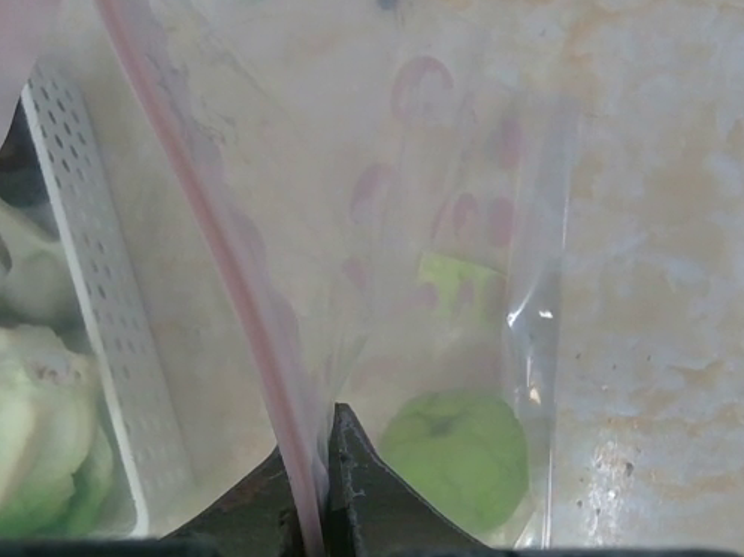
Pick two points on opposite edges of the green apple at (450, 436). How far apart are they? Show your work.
Real size ≈ 8.0 cm
Edge pixels: (410, 400), (521, 502)
Size in pixels = √((521 - 410)² + (502 - 400)²) = 151 px
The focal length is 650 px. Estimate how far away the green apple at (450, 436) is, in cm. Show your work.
Distance = focal length × real size / size in pixels = 650 × 8.0 / 151 = 34.4 cm
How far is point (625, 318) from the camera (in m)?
0.346
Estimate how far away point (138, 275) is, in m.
0.397
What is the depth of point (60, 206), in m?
0.317
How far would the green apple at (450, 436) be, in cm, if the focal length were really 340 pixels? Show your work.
Distance = focal length × real size / size in pixels = 340 × 8.0 / 151 = 18.0 cm
